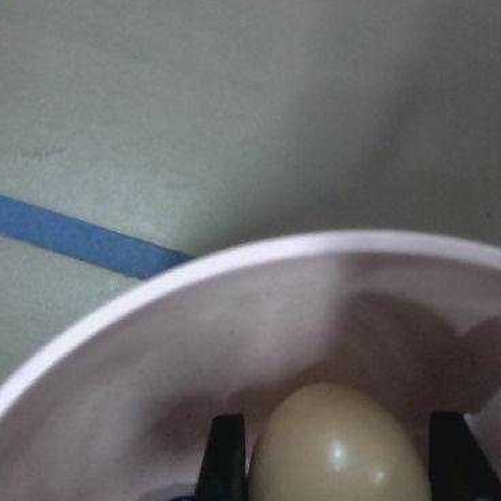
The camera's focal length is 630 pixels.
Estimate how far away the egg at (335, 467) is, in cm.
13.7
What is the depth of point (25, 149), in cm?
16.2
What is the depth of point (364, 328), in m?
0.153
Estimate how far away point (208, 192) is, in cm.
16.4
